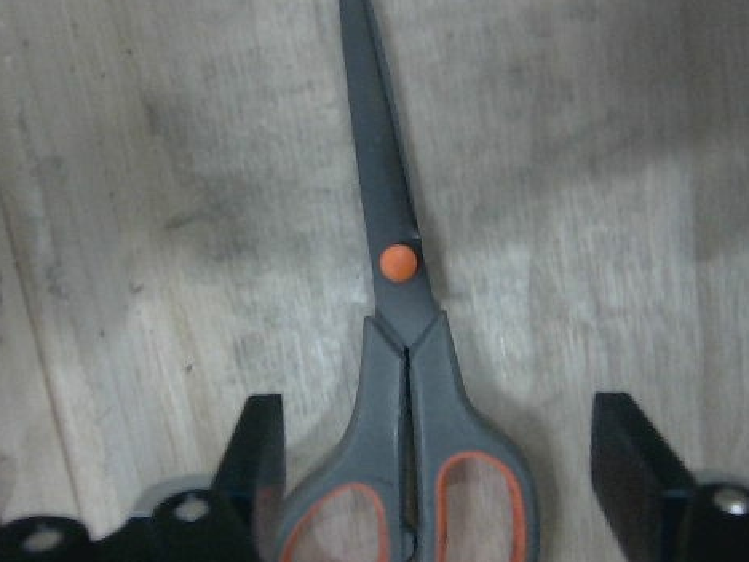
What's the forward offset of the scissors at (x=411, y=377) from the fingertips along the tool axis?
4.3 centimetres
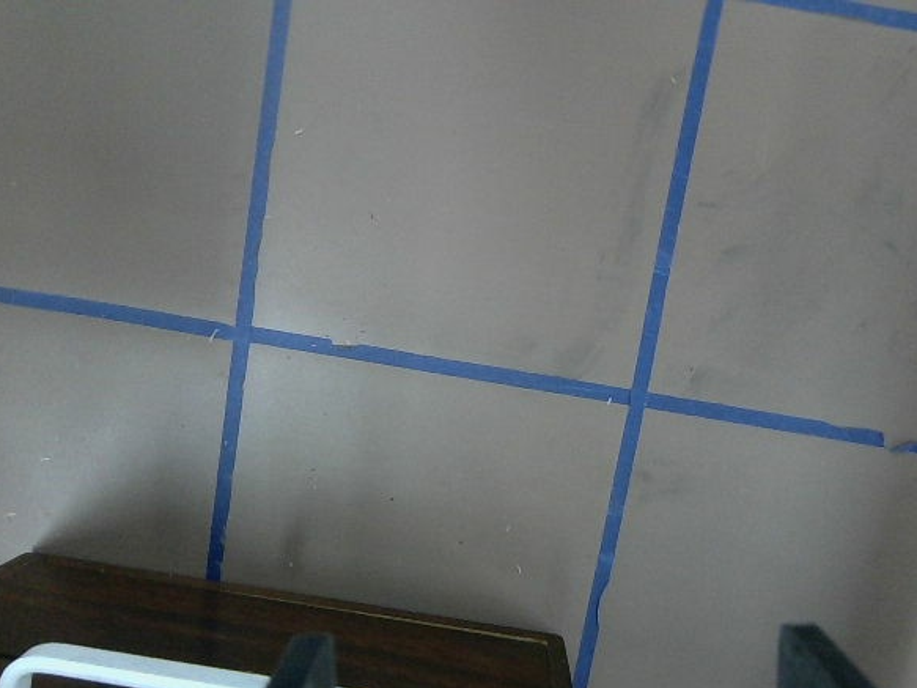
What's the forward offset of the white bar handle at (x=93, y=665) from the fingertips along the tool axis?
13.0 centimetres
